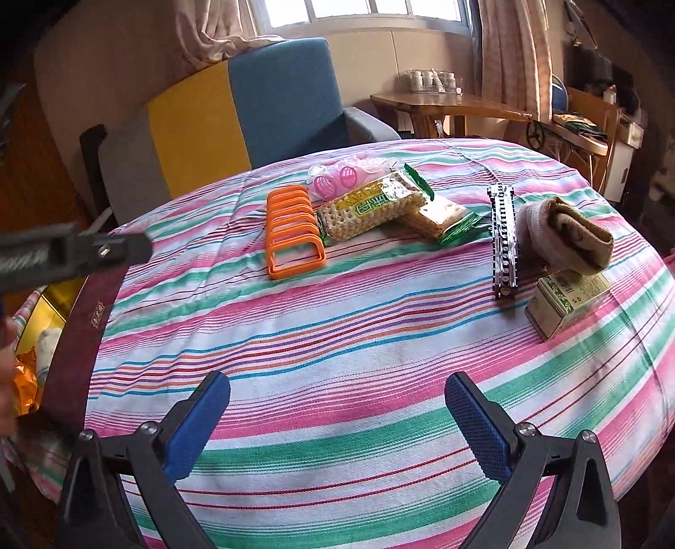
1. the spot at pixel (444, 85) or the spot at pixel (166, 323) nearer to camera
The spot at pixel (166, 323)
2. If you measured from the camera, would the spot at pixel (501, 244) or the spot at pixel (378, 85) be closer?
The spot at pixel (501, 244)
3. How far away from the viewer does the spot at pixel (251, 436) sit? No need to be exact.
About 121 millimetres
